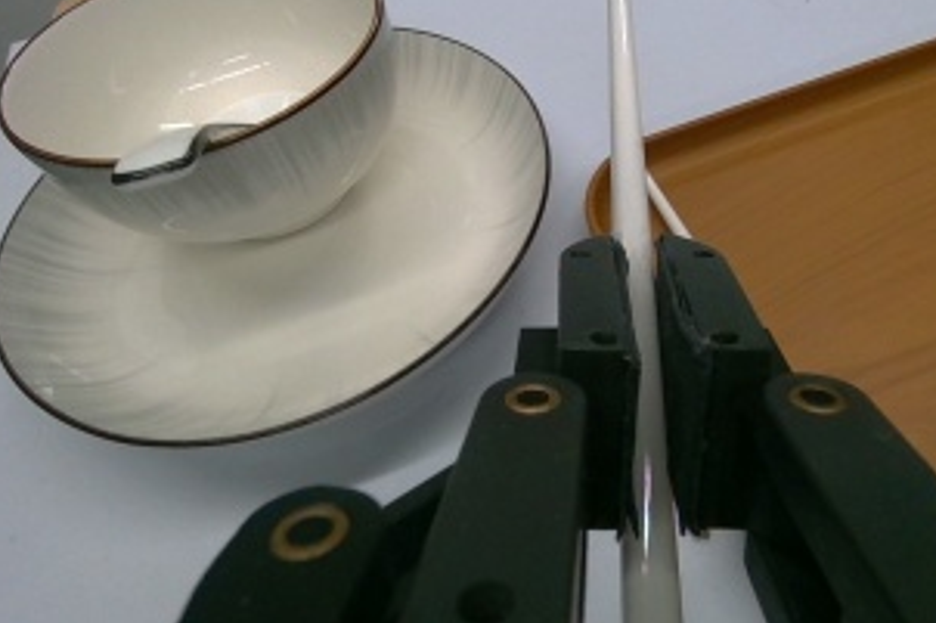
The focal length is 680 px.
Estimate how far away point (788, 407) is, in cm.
7.0
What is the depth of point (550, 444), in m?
0.064
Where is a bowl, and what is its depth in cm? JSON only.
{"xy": [196, 106], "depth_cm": 24.3}
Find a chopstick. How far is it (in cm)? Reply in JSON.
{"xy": [652, 574], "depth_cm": 7.7}
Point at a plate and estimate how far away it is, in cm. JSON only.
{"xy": [178, 342], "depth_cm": 21.6}
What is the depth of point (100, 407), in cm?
18.4
